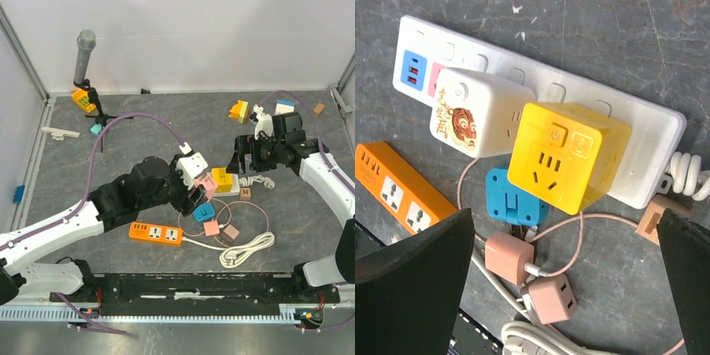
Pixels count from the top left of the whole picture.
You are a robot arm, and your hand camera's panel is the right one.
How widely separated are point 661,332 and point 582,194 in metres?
0.175

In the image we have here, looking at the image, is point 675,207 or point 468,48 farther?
point 468,48

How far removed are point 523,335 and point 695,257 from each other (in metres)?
0.276

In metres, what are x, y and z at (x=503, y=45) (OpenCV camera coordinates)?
(-0.027, -0.129, 0.317)

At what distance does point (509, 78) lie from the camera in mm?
284

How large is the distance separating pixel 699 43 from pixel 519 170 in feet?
0.536

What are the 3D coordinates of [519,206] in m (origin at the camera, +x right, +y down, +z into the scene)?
(-0.012, 0.029, 0.319)

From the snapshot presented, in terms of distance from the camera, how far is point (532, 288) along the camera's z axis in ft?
1.031

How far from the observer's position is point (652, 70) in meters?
0.246

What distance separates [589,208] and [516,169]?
10.2 cm

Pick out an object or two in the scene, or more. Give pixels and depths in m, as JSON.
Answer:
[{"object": "yellow cube adapter", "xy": [568, 155], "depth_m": 0.200}, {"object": "white power strip", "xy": [651, 141], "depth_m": 0.227}]

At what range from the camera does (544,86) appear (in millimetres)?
267

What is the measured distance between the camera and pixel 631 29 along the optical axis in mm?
250

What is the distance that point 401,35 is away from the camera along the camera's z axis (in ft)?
1.138

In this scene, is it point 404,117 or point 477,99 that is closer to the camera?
point 477,99

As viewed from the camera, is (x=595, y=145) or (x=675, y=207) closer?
(x=595, y=145)

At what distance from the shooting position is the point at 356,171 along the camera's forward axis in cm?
43.1

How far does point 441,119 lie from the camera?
254mm
